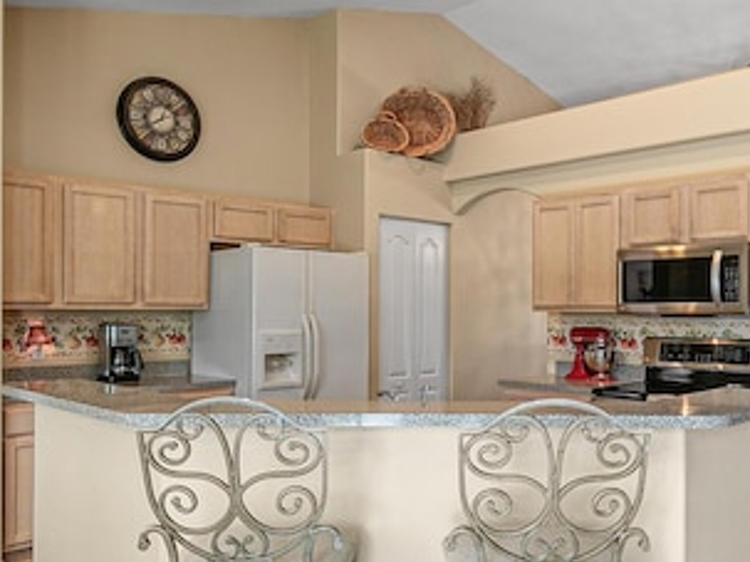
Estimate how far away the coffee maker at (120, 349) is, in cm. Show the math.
Edges: (120, 322), (120, 383)
Real size ≈ 35.8 cm
Size in pixels = 383 - 322 = 61 px
Focal length ≈ 860 px
Distance from the camera = focal length · real size / size in pixels = 860 · 35.8 / 61 = 504.7 cm
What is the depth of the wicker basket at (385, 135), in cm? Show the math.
Edges: (360, 135), (409, 135)
Real size ≈ 31.7 cm
Size in pixels = 409 - 360 = 49 px
Distance from the camera = focal length · real size / size in pixels = 860 · 31.7 / 49 = 556.4 cm
